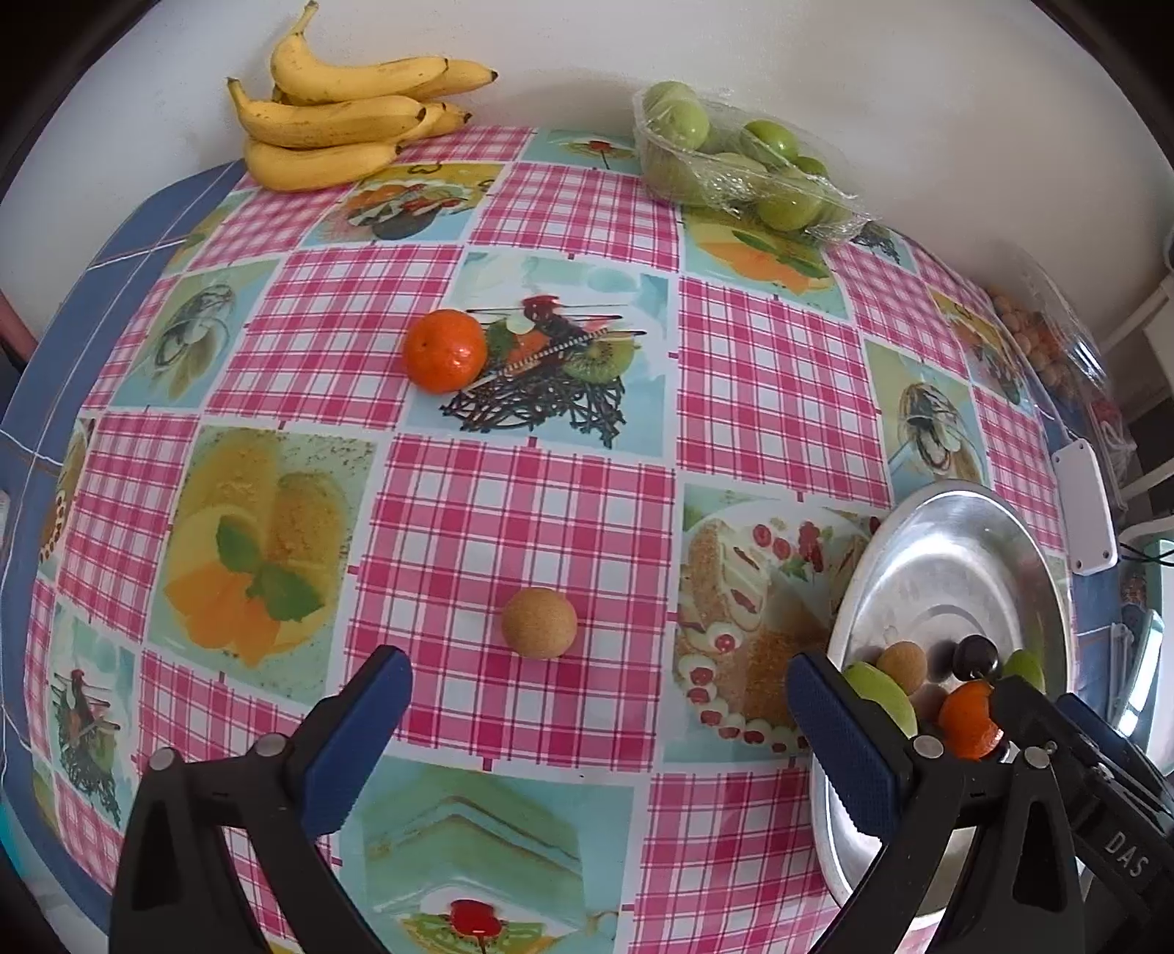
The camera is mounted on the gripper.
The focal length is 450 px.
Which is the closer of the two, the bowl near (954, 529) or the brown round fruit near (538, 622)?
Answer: The brown round fruit.
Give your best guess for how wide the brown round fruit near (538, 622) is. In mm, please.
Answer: Roughly 27 millimeters.
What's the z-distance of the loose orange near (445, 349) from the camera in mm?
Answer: Roughly 167 millimeters.
